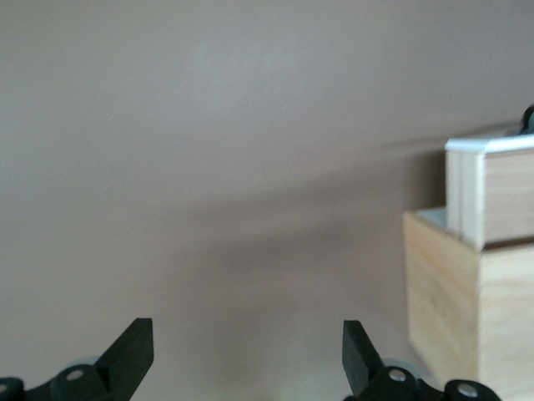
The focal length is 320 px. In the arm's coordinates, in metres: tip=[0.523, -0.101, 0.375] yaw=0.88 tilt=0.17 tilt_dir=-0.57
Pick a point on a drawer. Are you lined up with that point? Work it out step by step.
Drawer: at (504, 192)
Going straight down, the gripper lands at: (257, 183)
Error right in the image ≈ 0.305 m
Error up in the image ≈ 0.008 m, after correcting for the viewing angle (in raw pixels, the point is below the landing spot)
Image right, in the arm's axes = (cos(yaw), sin(yaw)) = (cos(0.88), sin(0.88)) = (0.637, 0.771)
Image up, in the arm's axes = (-sin(yaw), cos(yaw)) = (-0.771, 0.637)
Move = error right × image right + error up × image up = 0.305 × (0.637, 0.771) + 0.008 × (-0.771, 0.637) = (0.188, 0.240) m
Goal = tip + move = (0.523, -0.101) + (0.188, 0.240) = (0.711, 0.139) m
Length of the move = √(0.188² + 0.240²) = 0.305 m
Lined up (within 0.02 m)? 0.305 ≥ 0.02, so no
